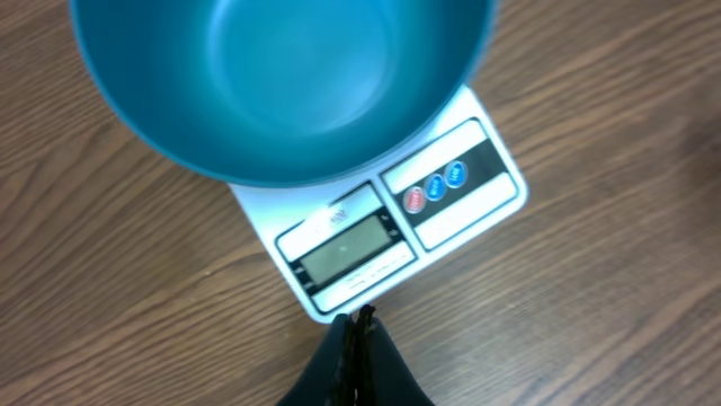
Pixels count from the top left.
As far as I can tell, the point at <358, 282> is 21.7 centimetres from the camera.
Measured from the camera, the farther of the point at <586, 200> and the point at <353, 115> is the point at <586, 200>.
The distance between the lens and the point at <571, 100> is 23.5 centimetres.
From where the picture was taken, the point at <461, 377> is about 22.8 centimetres away.
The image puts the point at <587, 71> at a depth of 23.5 centimetres.
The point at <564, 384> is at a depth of 22.6 centimetres.
